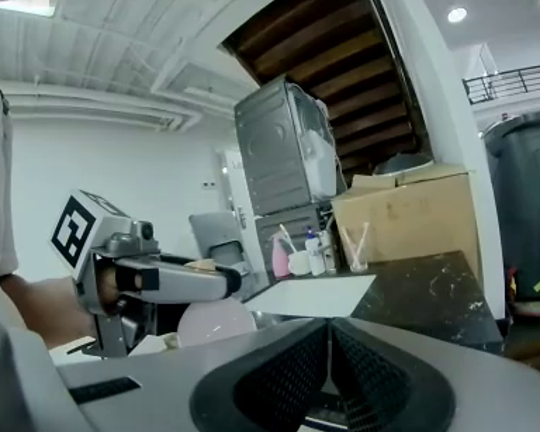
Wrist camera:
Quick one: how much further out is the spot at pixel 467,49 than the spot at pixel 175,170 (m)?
About 0.54 m.

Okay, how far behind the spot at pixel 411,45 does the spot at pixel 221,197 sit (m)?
Approximately 2.13 m.

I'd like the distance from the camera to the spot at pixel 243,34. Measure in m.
It's about 1.66 m away.

